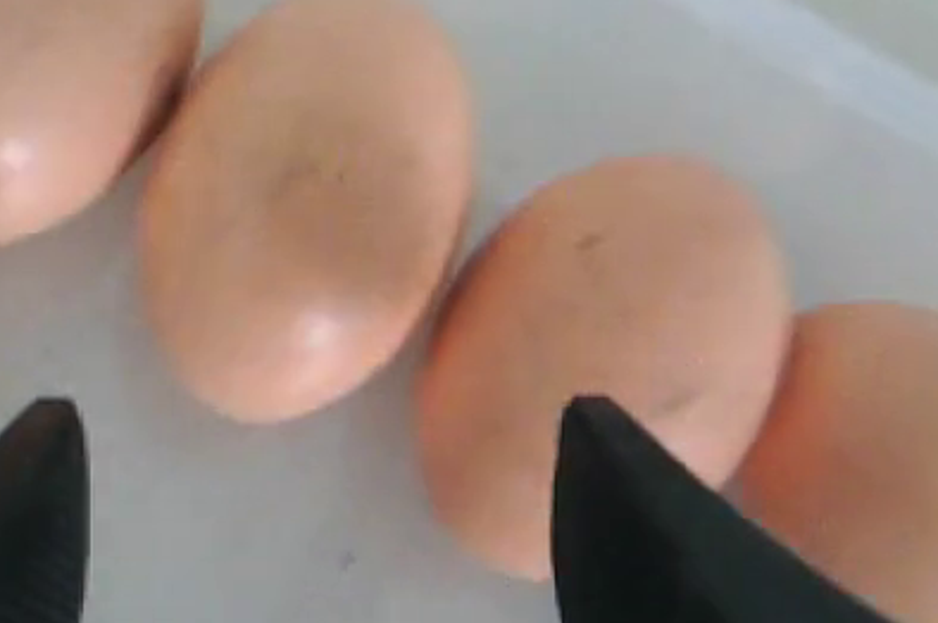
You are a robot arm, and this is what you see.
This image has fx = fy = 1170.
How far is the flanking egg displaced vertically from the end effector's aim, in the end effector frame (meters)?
up by 0.038 m

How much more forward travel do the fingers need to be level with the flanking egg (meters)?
0.034 m

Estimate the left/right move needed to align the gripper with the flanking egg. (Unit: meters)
left by 0.038 m

